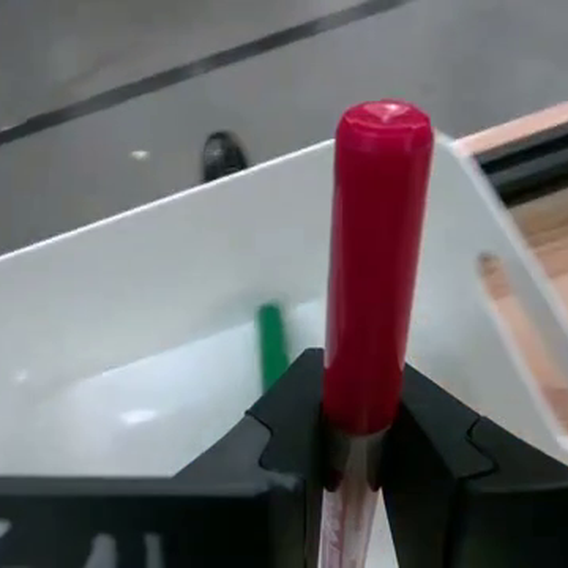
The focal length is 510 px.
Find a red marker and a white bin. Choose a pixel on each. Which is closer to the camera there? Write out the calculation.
Red marker: pixel (384, 133), depth: about 5.2 cm
White bin: pixel (57, 362), depth: about 19.7 cm
Comparison: 5.2 < 19.7
Closer: red marker
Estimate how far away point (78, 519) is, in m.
0.035
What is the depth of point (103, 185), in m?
1.445
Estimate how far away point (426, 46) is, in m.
1.513
